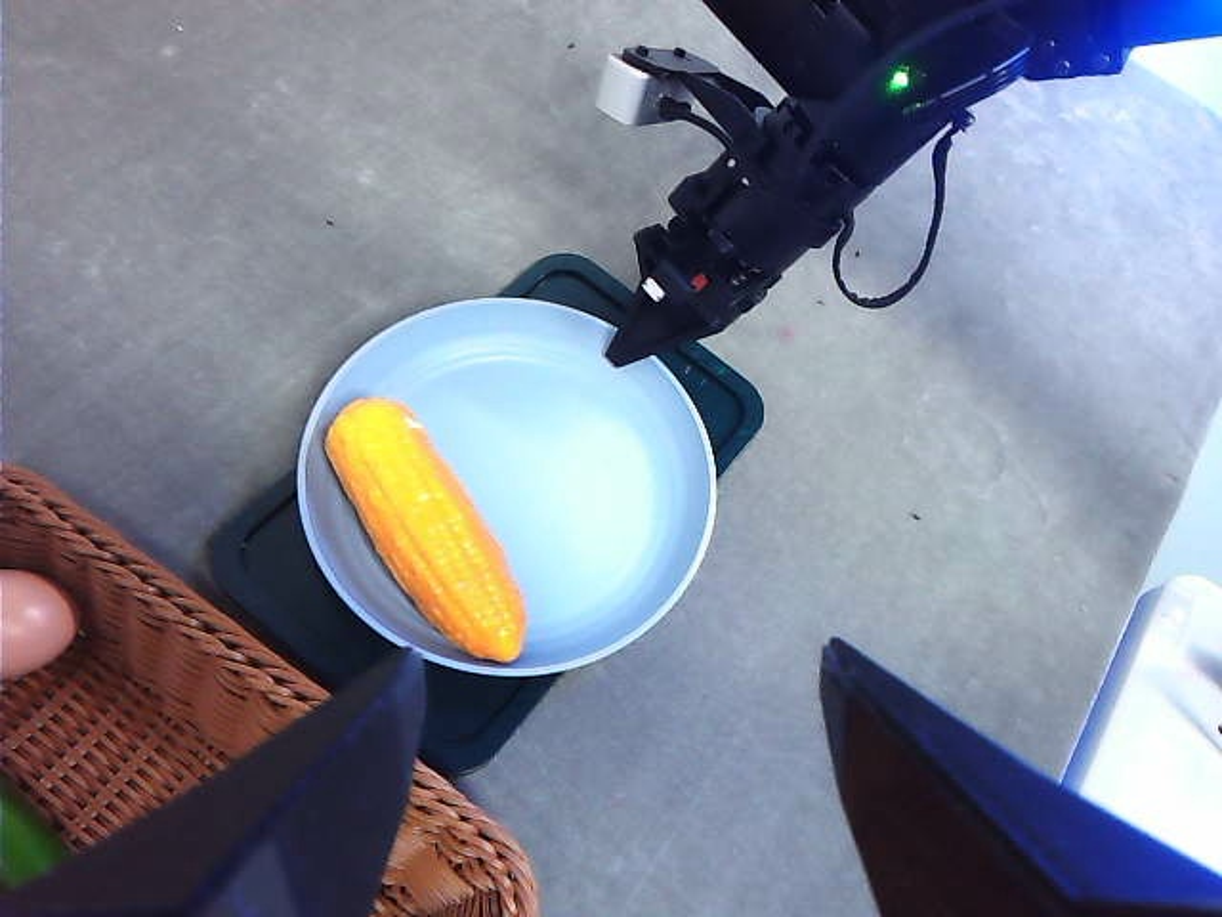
Tell me the distance between the yellow-orange corn at column 417, row 514 and the light-blue plate at column 583, row 457. A rough figure will do.
11 cm
How far does the yellow-orange corn extend at its longest? A rough figure will do.
15 cm
In the real world, how wide is the yellow-orange corn? A rough figure will do.
5 cm
Set the gripper width for the light-blue plate: how wide is it? A rough figure will do.
21 cm
I'm trying to tell which is farther from the camera, the black tray or the light-blue plate.
The light-blue plate
The yellow-orange corn — depth? A rough figure will do.
40 cm
